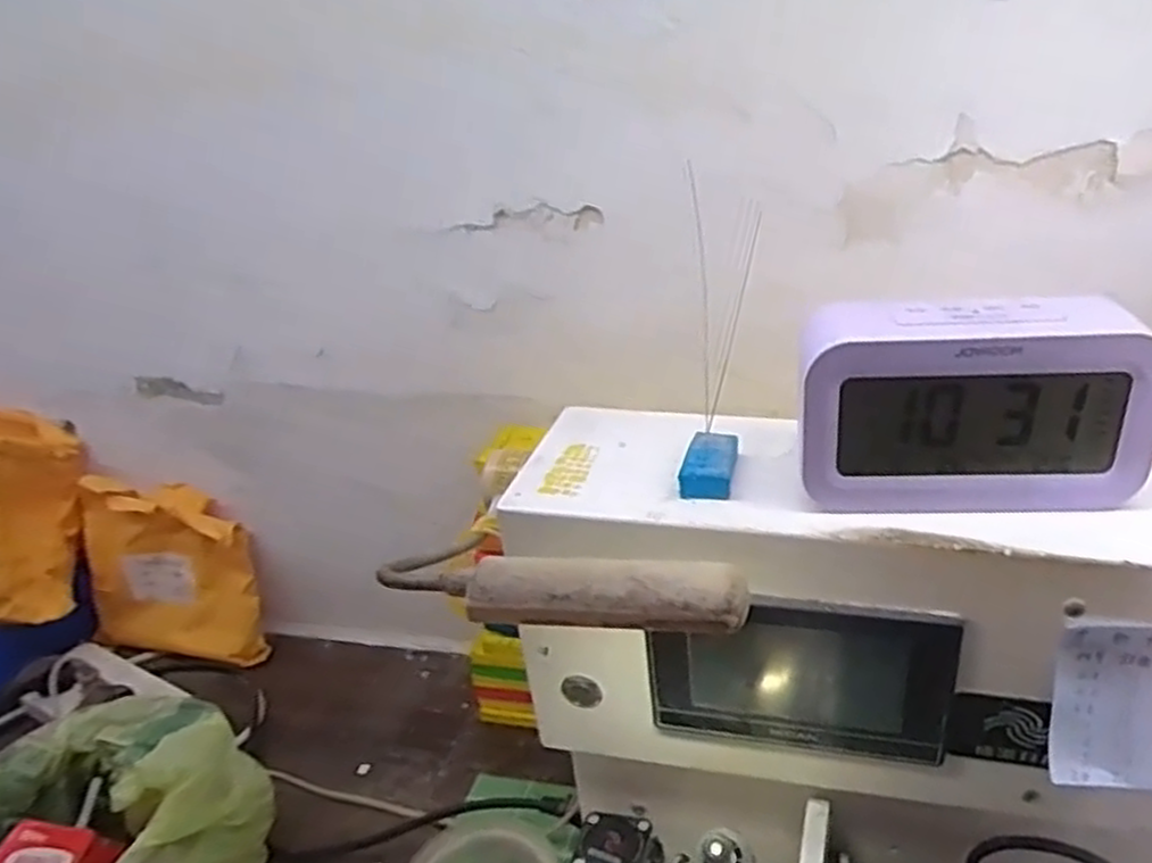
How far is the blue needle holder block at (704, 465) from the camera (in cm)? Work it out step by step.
Opposite edges: (707, 431), (707, 500)
True size ≈ 3.1 cm
Apparent size = 500 − 431 = 69 px
Focal length ≈ 870 px
Depth = focal length × true size ÷ apparent size = 870 × 3.1 ÷ 69 = 39.1 cm
